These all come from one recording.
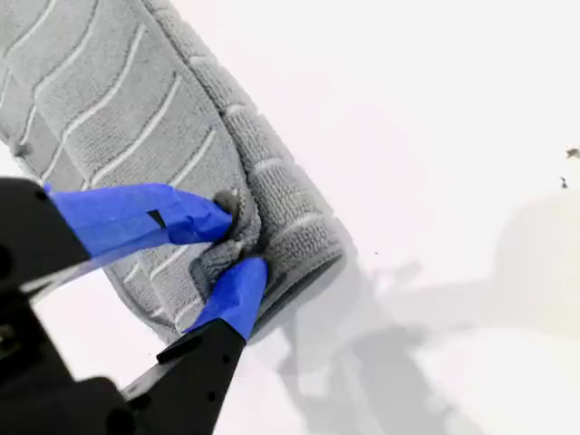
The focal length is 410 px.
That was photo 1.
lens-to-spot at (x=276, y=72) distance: 0.164 metres
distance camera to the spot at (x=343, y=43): 0.148 metres
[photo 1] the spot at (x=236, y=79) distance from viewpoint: 0.174 metres
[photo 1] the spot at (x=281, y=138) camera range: 0.167 metres
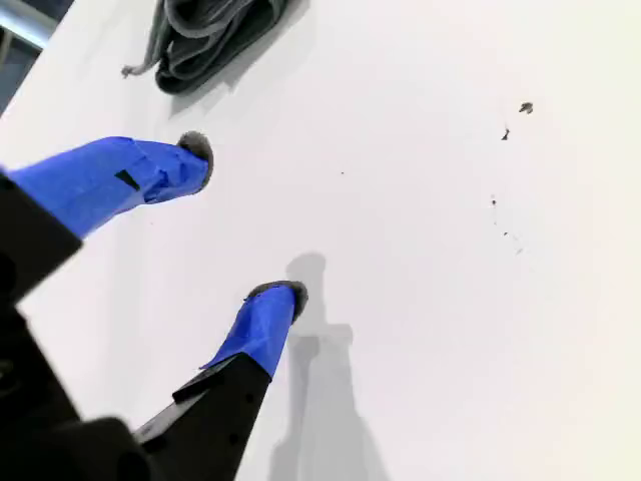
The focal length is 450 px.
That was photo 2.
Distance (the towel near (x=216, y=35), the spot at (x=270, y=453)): 0.233 metres
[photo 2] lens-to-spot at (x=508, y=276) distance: 0.131 metres
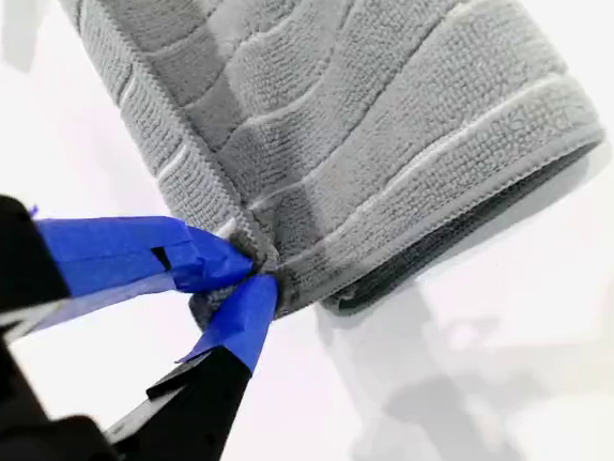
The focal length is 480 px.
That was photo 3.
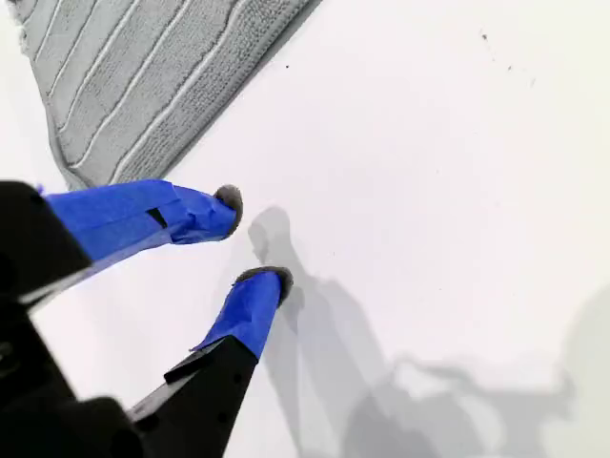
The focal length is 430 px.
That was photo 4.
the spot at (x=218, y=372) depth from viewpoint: 0.092 metres
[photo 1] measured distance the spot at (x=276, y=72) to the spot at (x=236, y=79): 0.020 metres
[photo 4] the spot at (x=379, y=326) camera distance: 0.142 metres
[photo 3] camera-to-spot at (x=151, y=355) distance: 0.288 metres
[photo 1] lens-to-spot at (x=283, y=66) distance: 0.162 metres
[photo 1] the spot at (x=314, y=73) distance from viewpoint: 0.155 metres
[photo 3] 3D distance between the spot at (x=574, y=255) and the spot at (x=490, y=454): 0.074 metres
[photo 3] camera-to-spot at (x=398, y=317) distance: 0.180 metres
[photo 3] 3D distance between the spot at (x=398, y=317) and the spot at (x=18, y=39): 0.316 metres
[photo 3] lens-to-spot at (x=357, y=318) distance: 0.191 metres
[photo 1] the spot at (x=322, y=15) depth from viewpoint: 0.151 metres
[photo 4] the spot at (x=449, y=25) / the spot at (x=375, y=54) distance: 0.026 metres
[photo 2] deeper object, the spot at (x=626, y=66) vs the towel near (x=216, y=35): the towel near (x=216, y=35)
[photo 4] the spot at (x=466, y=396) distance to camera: 0.124 metres
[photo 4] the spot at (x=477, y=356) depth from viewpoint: 0.123 metres
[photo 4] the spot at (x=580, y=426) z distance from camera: 0.106 metres
